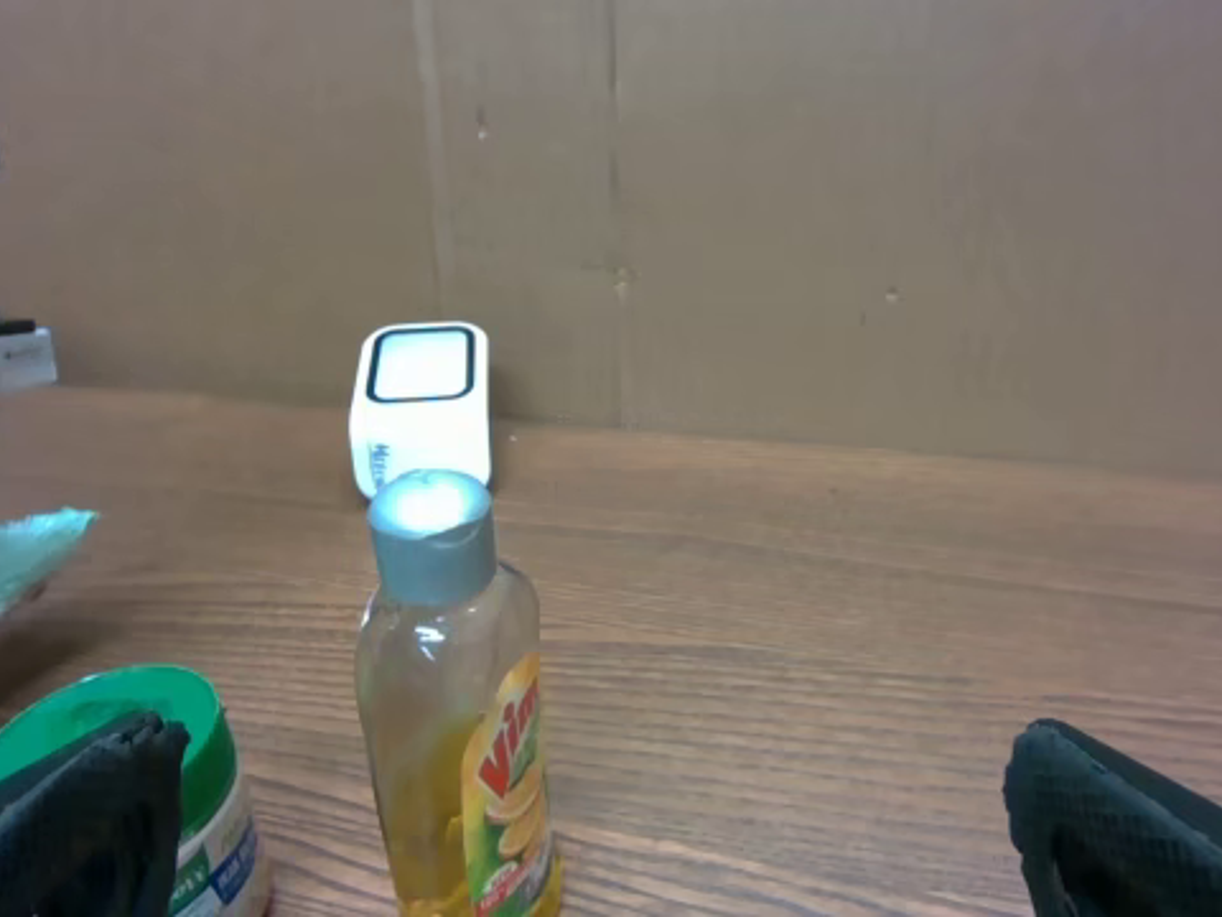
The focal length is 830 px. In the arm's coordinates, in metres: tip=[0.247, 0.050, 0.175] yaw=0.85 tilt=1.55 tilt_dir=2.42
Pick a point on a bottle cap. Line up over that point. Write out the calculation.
Bottle cap: pixel (431, 505)
Where the gripper would land: below the image
Offset right in the image ~ -0.046 m
Offset up in the image ~ 0.110 m
Image right, in the arm's axes = (cos(yaw), sin(yaw)) = (cos(0.85), sin(0.85)) = (0.660, 0.751)
Image up, in the arm's axes = (-sin(yaw), cos(yaw)) = (-0.751, 0.660)
Move = offset right * image right + offset up * image up = -0.046 * (0.660, 0.751) + 0.110 * (-0.751, 0.660) = (-0.113, 0.038) m
Goal = tip + move = (0.247, 0.050) + (-0.113, 0.038) = (0.134, 0.088) m
Distance to move = sqrt((-0.113)**2 + 0.038**2) = 0.119 m
Lined up to begin with (within 0.02 m)? 0.119 >= 0.02, so no
